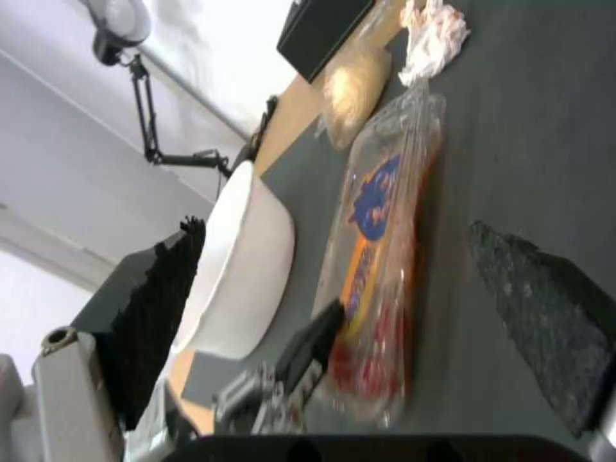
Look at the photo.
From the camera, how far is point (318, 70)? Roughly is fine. 27 inches
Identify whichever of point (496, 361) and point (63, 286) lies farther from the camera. point (63, 286)
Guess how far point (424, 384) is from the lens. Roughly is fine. 8 inches
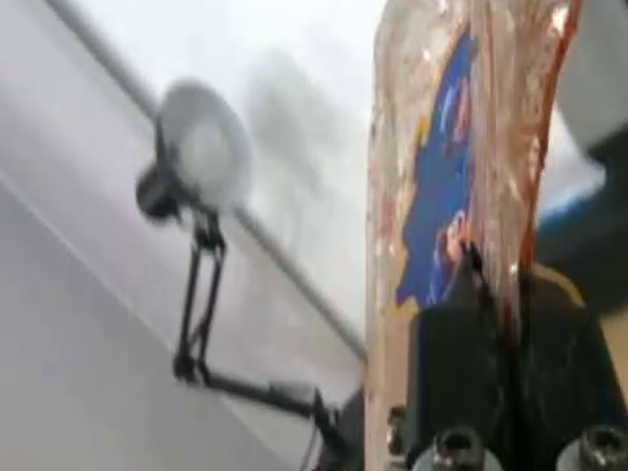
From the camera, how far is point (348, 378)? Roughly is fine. 46 inches
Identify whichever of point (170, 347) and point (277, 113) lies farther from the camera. point (170, 347)
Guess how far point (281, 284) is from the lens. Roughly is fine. 43 inches
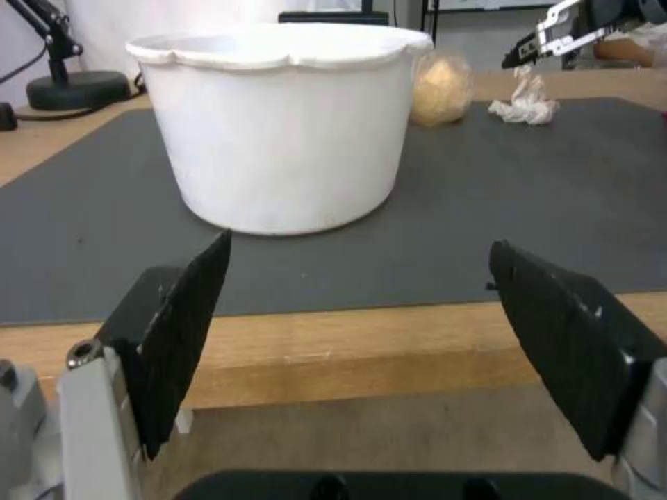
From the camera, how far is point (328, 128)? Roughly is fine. 8 inches
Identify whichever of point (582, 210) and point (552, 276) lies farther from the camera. point (582, 210)
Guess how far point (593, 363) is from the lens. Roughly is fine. 3 inches
